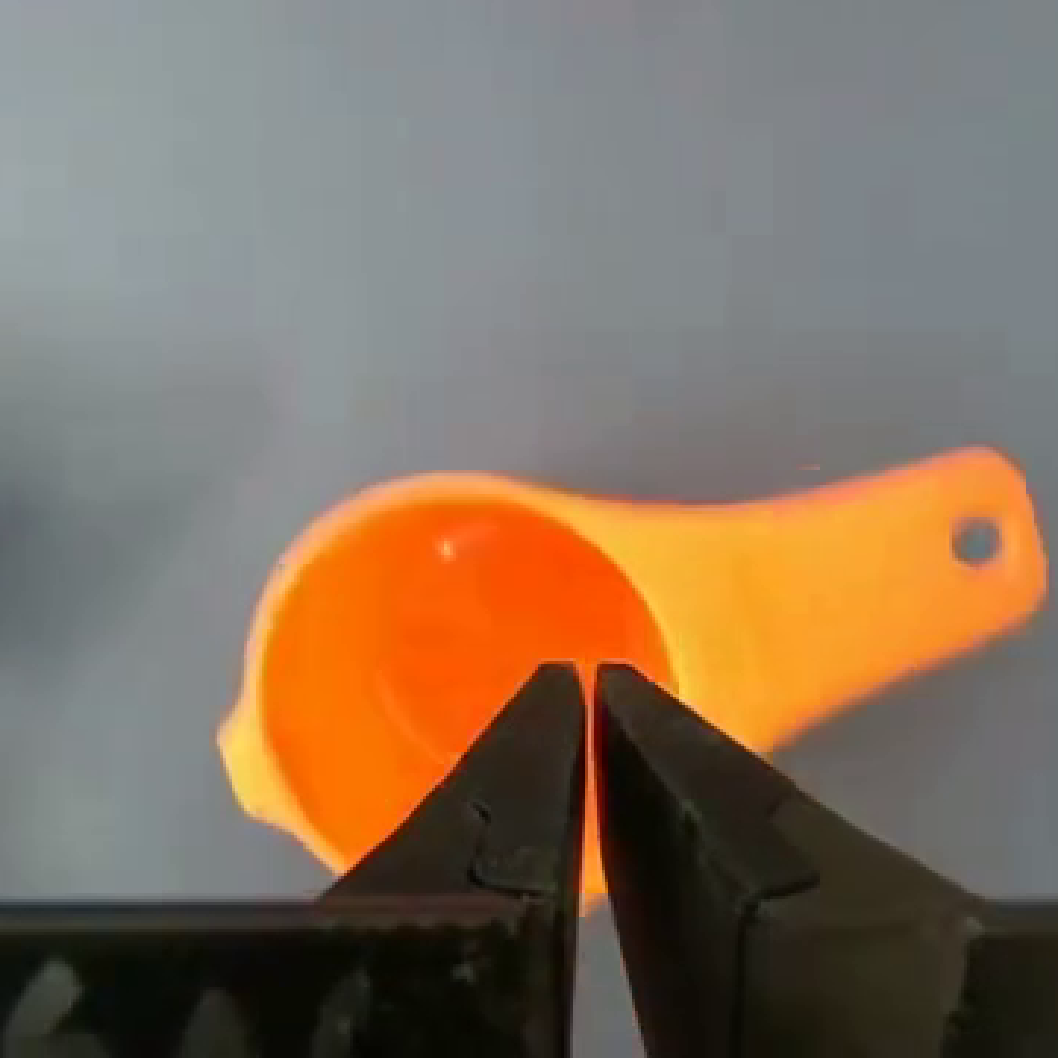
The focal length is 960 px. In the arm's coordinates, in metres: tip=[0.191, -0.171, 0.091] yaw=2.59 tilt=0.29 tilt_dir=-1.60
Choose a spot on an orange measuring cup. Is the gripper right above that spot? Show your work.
Orange measuring cup: at (430, 636)
Spot straight below the gripper: (612, 595)
Error right in the image ≈ -0.035 m
Error up in the image ≈ -0.008 m
Image right, in the arm's axes = (cos(yaw), sin(yaw)) = (cos(2.59), sin(2.59)) = (-0.852, 0.524)
Image up, in the arm's axes = (-sin(yaw), cos(yaw)) = (-0.524, -0.852)
Move = error right · image right + error up · image up = -0.035 · (-0.852, 0.524) + (-0.008) · (-0.524, -0.852) = (0.034, -0.012) m
Target = tip + move = (0.191, -0.171) + (0.034, -0.012) = (0.225, -0.183) m
Distance to move = √(0.034² + (-0.012)²) = 0.036 m
Lined up (within 0.02 m)? 0.036 ≥ 0.02, so no
